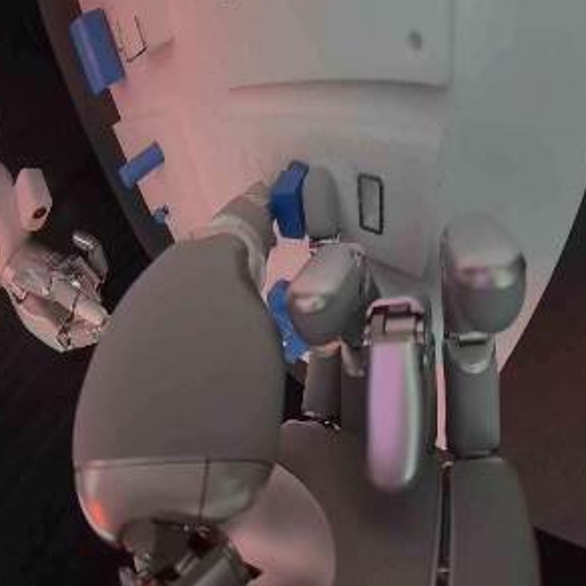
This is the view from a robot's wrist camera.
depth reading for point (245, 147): 5.5 inches
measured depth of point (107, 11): 5.7 inches
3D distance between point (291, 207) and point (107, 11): 8.8 inches
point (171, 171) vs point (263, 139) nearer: point (263, 139)
